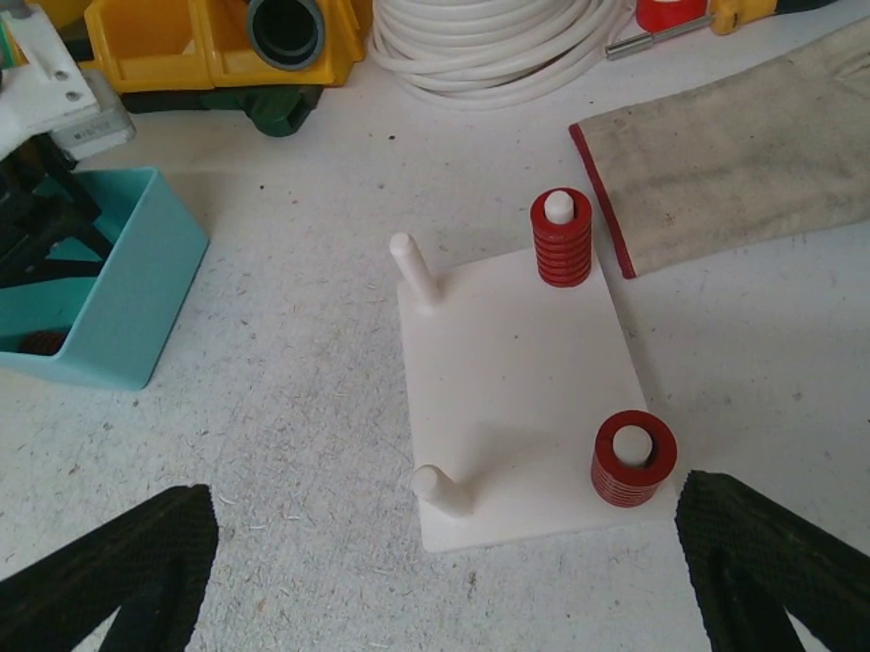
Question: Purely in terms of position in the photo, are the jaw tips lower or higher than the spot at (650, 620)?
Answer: Higher

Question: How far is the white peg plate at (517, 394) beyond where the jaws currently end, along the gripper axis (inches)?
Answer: ~6.4 in

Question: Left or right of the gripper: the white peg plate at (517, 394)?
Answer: Right

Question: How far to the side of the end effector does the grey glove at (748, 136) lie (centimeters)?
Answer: Right: 18.4 cm

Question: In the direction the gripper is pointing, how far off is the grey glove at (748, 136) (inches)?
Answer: ~10.3 in

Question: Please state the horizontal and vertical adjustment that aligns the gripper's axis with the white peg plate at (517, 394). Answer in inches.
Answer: Right: 1.6 in, then down: 3.4 in

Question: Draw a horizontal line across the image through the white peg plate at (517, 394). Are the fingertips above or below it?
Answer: Below

